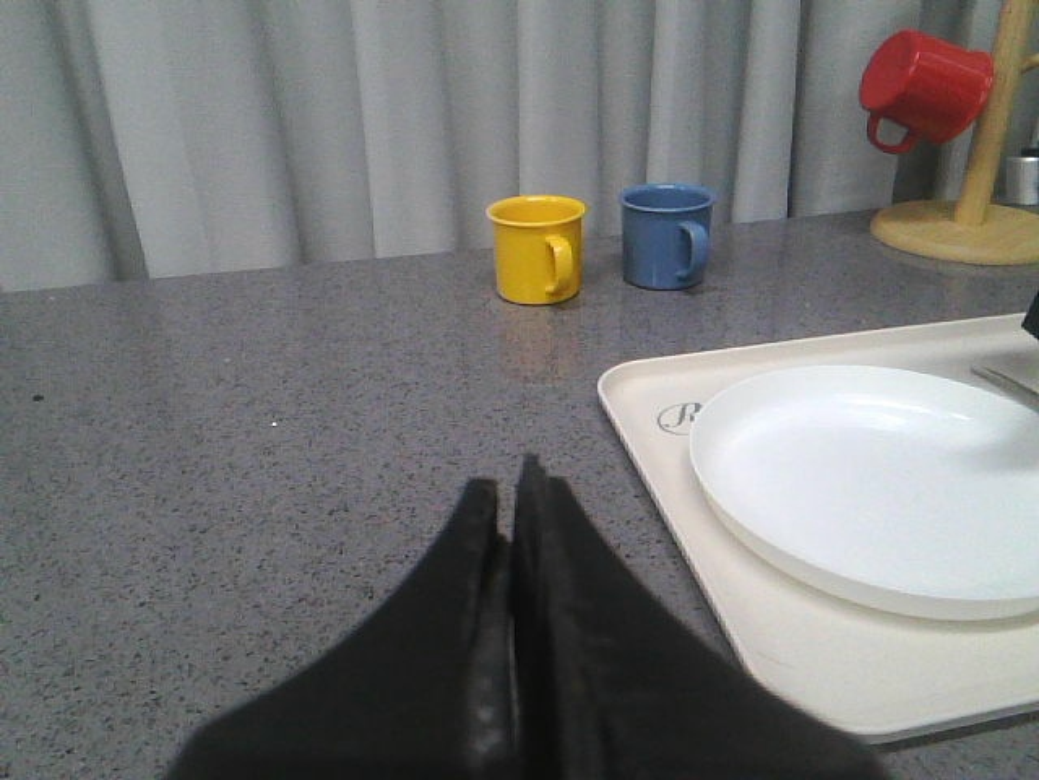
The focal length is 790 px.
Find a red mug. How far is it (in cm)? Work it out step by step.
Position in the image: (921, 86)
Endpoints: (861, 79), (978, 116)
Size in the image = √((978 − 861)² + (116 − 79)²) = 123 px
Actual size ≈ 9.7 cm
Distance = focal length × actual size / size in the image = 790 × 9.7 / 123 = 62.3 cm
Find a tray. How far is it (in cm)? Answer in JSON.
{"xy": [778, 652], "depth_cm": 30.1}
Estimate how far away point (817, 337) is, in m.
0.547
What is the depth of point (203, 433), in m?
0.464
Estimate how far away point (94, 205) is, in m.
0.677
